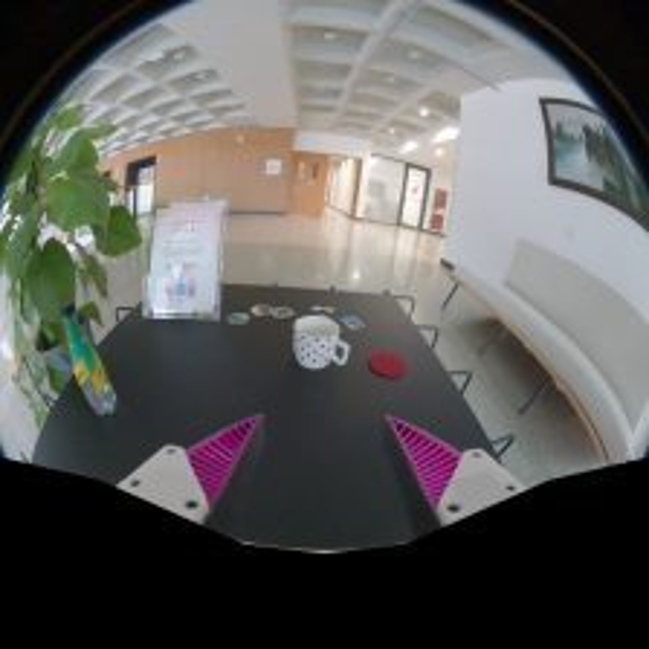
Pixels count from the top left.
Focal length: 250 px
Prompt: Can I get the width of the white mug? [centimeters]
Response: Around 10.3 centimetres across.

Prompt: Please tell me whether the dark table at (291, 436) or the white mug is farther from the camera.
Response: The white mug is further.

